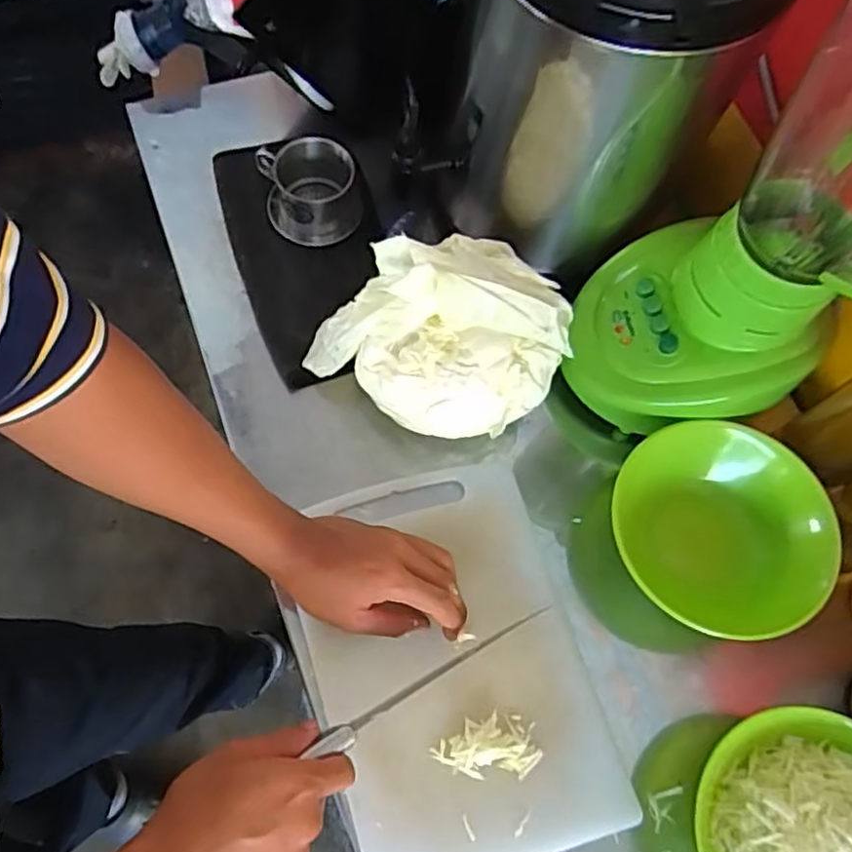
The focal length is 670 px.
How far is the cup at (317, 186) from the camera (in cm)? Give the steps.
Edges: (310, 136), (310, 248)
True size ≈ 10.7 cm
Apparent size = 248 - 136 = 112 px
Depth = focal length × true size / apparent size = 670 × 10.7 / 112 = 64.0 cm
